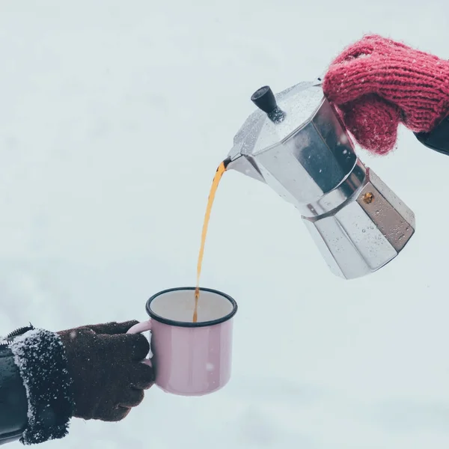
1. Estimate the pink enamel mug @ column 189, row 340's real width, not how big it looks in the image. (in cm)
I'd put it at 9.4 cm.
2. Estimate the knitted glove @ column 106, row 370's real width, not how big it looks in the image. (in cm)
I'd put it at 9.0 cm.
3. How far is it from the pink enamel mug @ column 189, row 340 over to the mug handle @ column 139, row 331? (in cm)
Around 6.0 cm, point to point.
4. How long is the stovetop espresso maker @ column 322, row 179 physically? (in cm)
Estimated 18.3 cm.
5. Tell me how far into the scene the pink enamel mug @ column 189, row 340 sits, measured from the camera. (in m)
Around 0.712 m.
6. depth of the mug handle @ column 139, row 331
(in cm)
The mug handle @ column 139, row 331 sits about 74.6 cm away.
